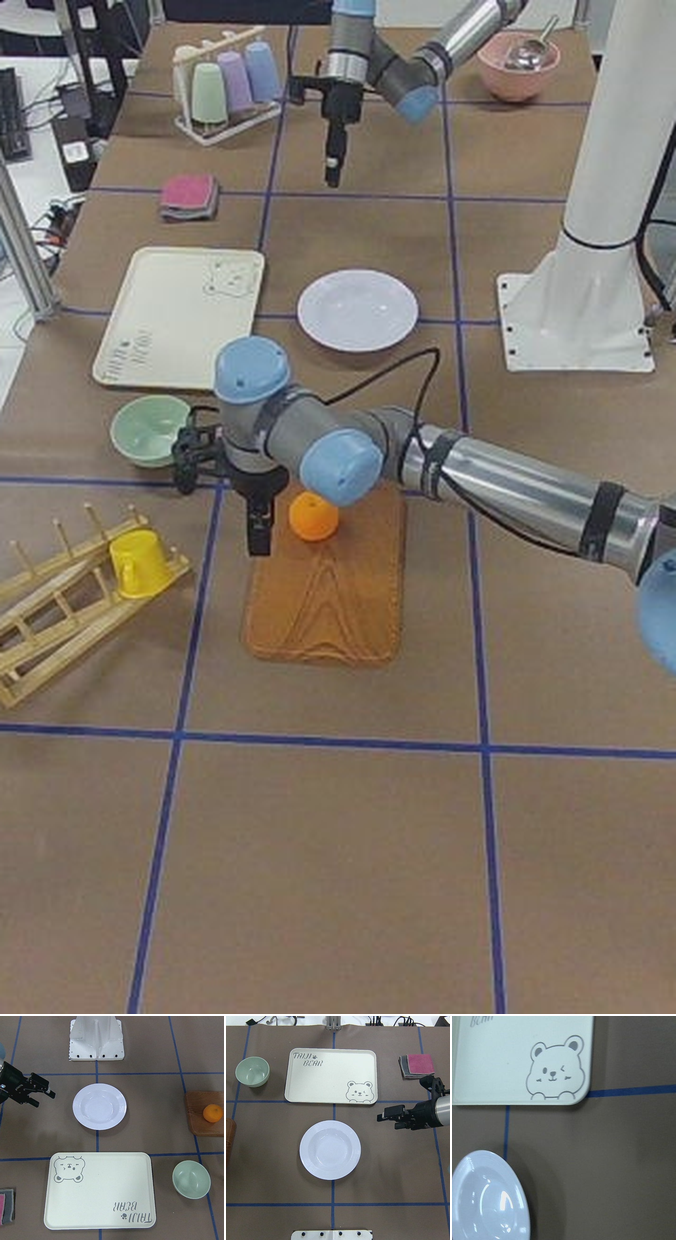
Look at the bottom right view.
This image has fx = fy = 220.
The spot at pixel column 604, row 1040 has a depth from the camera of 311 millimetres.
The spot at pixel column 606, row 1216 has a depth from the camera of 293 millimetres.
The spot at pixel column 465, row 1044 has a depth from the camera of 473 millimetres.
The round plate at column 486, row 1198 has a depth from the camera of 391 millimetres.
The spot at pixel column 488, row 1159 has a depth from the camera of 352 millimetres.
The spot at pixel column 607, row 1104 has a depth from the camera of 300 millimetres.
